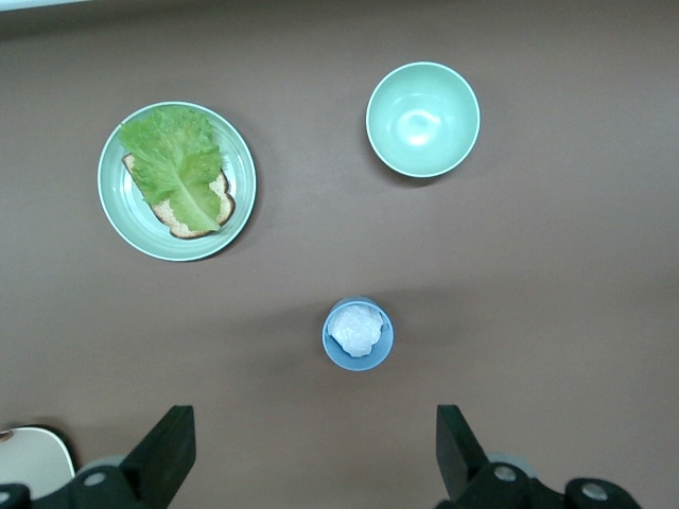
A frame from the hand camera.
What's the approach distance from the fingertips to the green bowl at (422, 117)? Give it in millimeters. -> The green bowl at (422, 117): 381 mm.
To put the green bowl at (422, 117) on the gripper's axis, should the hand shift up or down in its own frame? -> Go up.
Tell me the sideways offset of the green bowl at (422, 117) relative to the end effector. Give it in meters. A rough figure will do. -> Around 0.11 m right.
